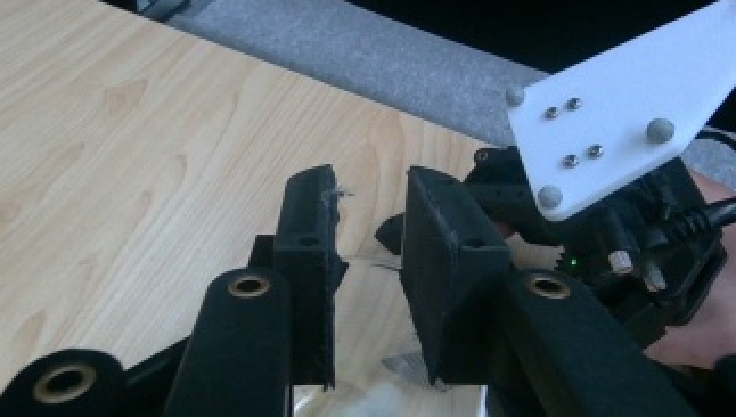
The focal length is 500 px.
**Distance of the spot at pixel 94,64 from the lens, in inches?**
12.9 in.

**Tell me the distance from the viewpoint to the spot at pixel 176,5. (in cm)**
133.0 cm.

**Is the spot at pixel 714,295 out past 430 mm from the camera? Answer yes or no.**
No.

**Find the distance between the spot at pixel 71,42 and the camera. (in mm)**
338 mm.

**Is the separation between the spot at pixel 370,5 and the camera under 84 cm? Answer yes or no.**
No.

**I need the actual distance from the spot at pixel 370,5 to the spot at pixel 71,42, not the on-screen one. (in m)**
0.946 m.

